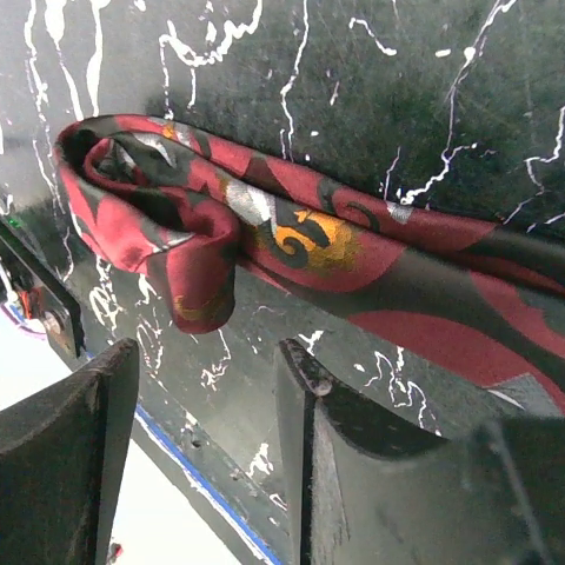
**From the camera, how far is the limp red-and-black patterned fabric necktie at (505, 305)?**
From the viewpoint of this photo, the limp red-and-black patterned fabric necktie at (505, 305) is 107 millimetres away.

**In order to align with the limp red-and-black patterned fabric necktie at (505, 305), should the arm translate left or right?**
The limp red-and-black patterned fabric necktie at (505, 305) lies to the gripper's right.

